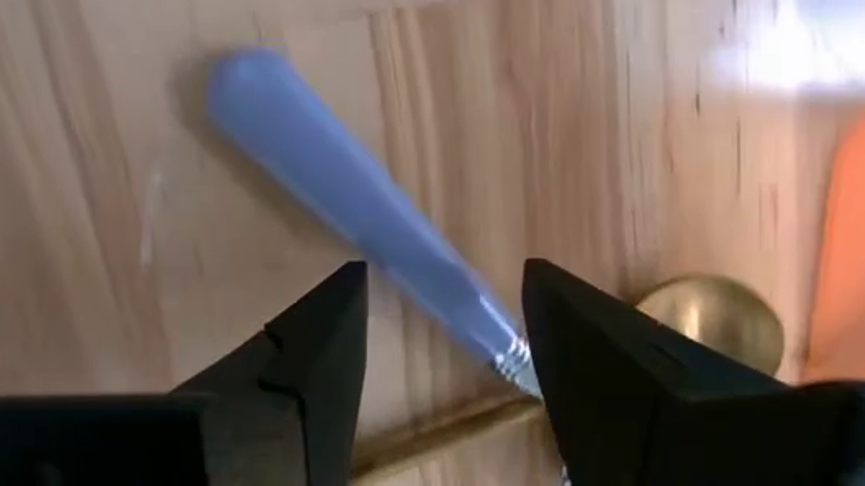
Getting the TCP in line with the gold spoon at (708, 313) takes 0.076 m to the right and 0.029 m down.
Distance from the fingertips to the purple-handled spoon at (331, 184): 0.032 m.
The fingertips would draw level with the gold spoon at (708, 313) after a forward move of 0.031 m.
